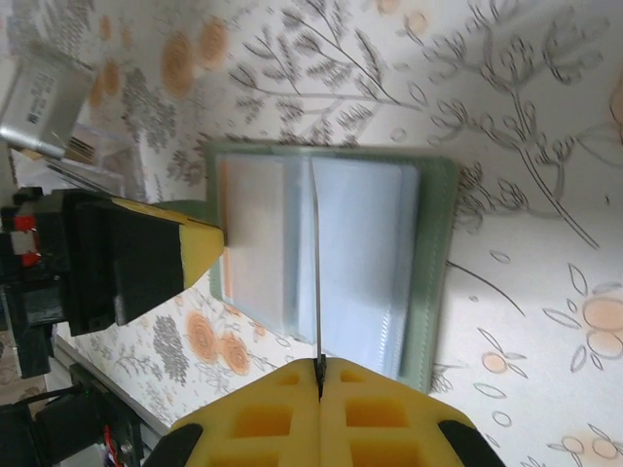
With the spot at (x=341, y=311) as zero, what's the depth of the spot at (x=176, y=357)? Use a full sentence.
Relative to the camera, the spot at (x=176, y=357) is deeper than the spot at (x=341, y=311) by 0.139 m.
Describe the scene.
A gripper with yellow fingers is held over a surface covered in a floral and leafy pattern. Beneath it lies a flat item with a green border and pale, shiny panels. Another black and yellow mechanism and a silvery object are at the left.
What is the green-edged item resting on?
The floral-patterned surface.
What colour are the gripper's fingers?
The gripper's fingers are yellow.
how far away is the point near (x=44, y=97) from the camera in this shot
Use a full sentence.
Measured from the camera, the point near (x=44, y=97) is 0.153 m away.
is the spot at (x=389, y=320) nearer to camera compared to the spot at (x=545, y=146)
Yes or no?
No.
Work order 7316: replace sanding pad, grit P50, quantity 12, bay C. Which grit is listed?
P50
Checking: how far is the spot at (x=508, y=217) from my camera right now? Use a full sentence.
Measured from the camera, the spot at (x=508, y=217) is 0.133 m away.
